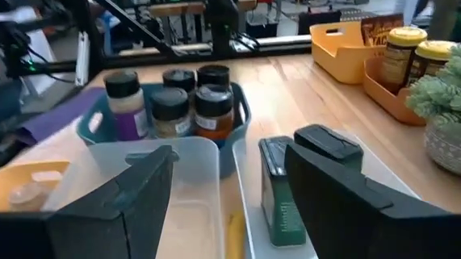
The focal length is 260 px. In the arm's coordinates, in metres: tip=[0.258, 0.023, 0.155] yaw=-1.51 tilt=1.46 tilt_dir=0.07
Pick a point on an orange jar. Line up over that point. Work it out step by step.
Orange jar: at (214, 96)
Going straight down, the gripper lands: below the image
Offset right in the image: about -0.002 m
Offset up in the image: about 0.180 m
Image right, in the arm's axes = (cos(yaw), sin(yaw)) = (cos(-1.51), sin(-1.51)) = (0.061, -0.998)
Image up, in the arm's axes = (-sin(yaw), cos(yaw)) = (0.998, 0.061)
Move = offset right * image right + offset up * image up = -0.002 * (0.061, -0.998) + 0.180 * (0.998, 0.061) = (0.180, 0.013) m
New position = tip + move = (0.258, 0.023) + (0.180, 0.013) = (0.438, 0.036) m
Distance to move = sqrt(0.180^2 + 0.013^2) = 0.180 m
Lined up already (within 0.02 m)? 0.180 >= 0.02, so no
